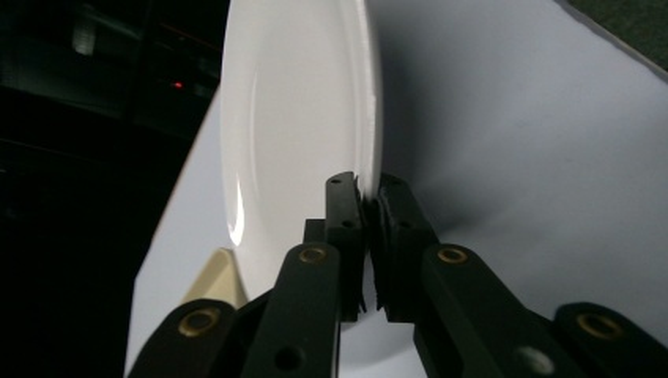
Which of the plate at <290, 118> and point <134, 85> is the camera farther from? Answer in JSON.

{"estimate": "point <134, 85>"}

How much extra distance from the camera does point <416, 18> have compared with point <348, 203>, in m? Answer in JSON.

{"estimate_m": 0.063}

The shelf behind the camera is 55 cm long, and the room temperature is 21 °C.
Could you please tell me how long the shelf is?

55 cm

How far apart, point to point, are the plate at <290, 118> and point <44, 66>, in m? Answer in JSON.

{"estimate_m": 1.631}

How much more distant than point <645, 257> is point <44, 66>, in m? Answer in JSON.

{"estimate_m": 1.254}

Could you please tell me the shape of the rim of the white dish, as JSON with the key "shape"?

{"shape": "round"}

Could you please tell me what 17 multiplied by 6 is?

17 multiplied by 6 is 102.

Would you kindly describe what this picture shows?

A black gripper is holding the edge of a white plate tilted up on a white surface, with a cream-coloured object partly hidden nearby and a dark background.

